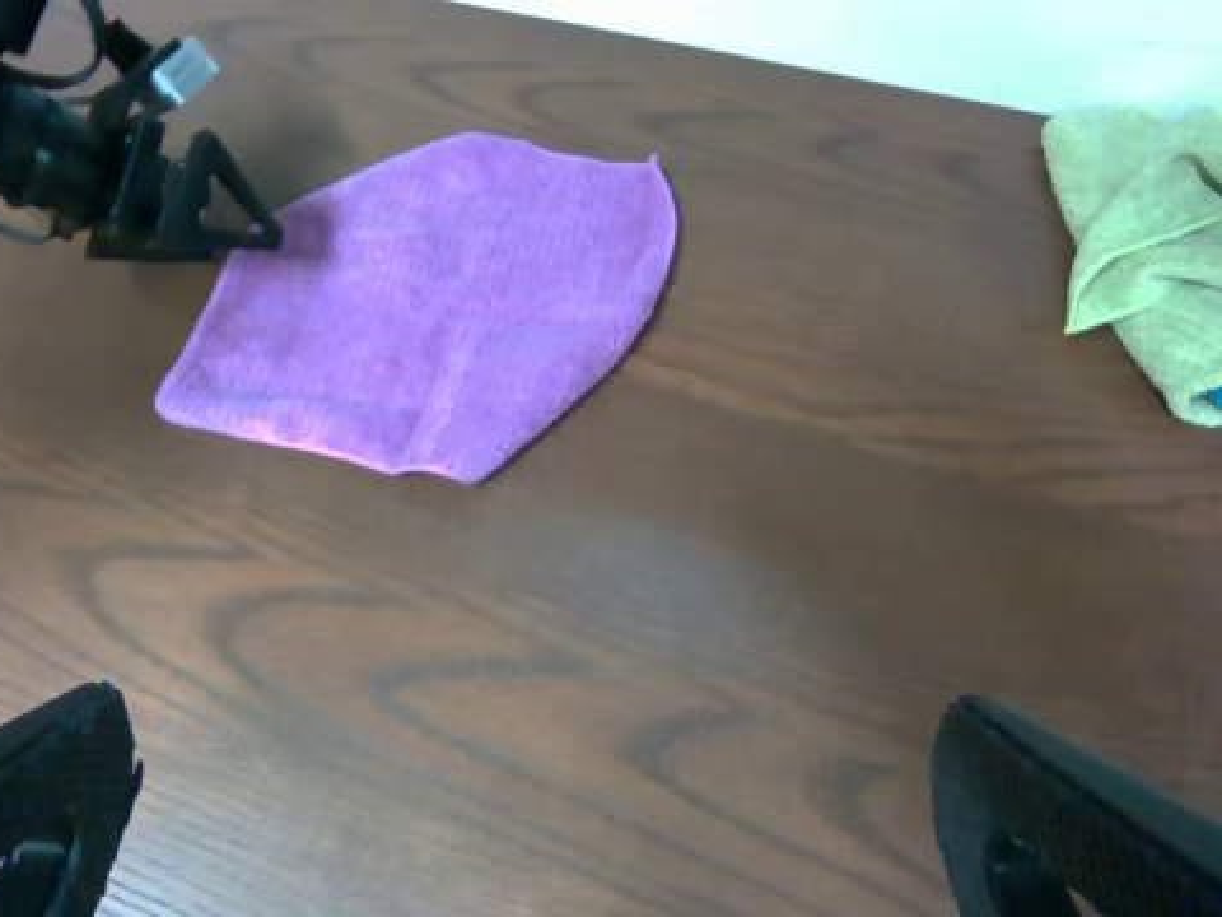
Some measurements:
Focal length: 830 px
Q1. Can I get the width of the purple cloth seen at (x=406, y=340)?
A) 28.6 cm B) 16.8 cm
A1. A

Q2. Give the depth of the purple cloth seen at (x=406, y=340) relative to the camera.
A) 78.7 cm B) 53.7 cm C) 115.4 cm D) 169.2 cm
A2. B

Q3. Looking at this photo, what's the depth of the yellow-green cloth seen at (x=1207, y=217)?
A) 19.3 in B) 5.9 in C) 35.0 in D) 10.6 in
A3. A

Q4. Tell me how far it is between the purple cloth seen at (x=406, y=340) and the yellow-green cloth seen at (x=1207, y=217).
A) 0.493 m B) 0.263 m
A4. A

